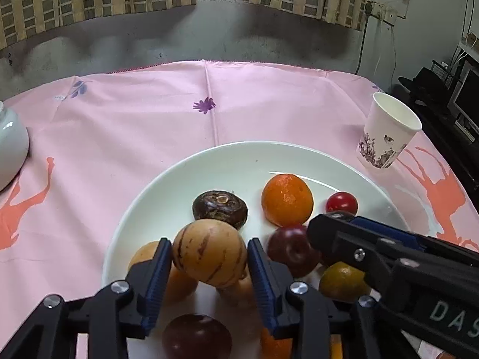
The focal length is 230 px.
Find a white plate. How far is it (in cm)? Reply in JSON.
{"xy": [167, 198], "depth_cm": 18.3}
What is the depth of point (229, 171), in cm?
21.0
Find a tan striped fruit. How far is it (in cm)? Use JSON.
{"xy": [209, 250], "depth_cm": 10.4}
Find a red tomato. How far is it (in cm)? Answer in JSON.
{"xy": [342, 200], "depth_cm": 17.7}
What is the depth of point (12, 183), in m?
0.213
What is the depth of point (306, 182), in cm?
21.2
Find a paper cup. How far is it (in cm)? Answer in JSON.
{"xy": [390, 127], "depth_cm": 18.9}
